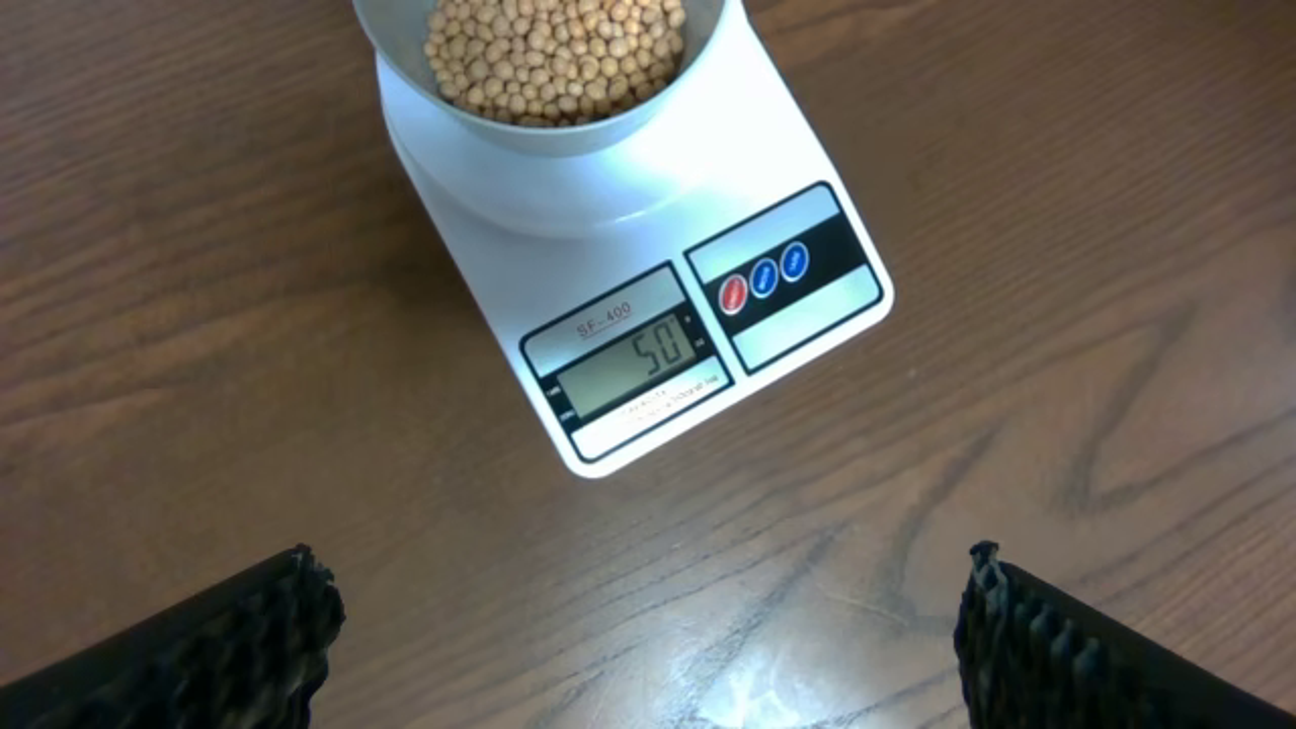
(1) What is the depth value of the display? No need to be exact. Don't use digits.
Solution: two hundred fifty-six millimetres
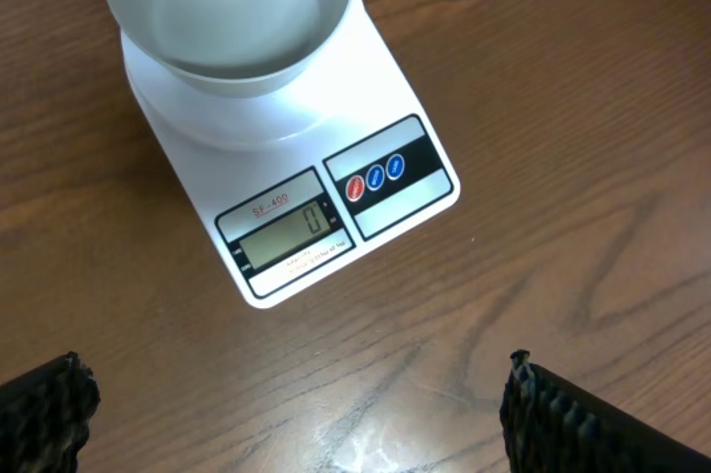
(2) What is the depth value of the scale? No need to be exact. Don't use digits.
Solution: two hundred fifty-nine millimetres
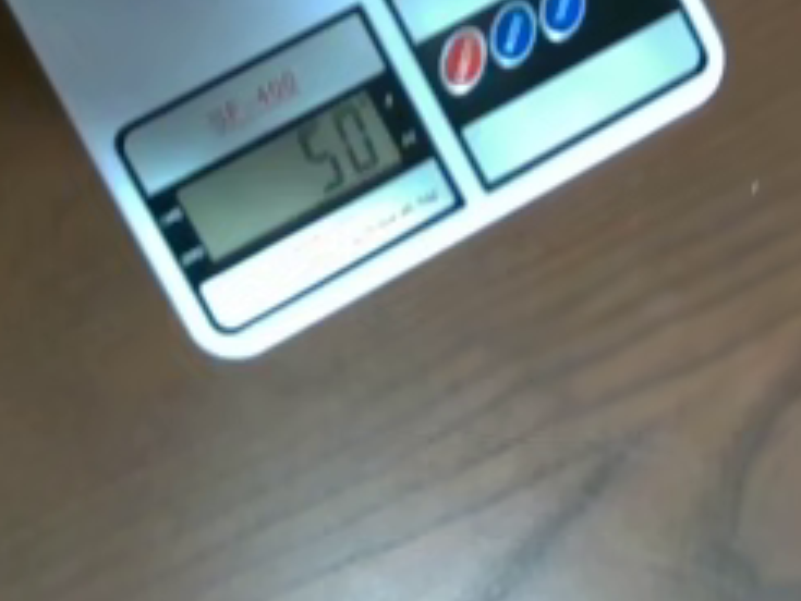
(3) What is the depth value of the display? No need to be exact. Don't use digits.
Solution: two hundred fifty-five millimetres
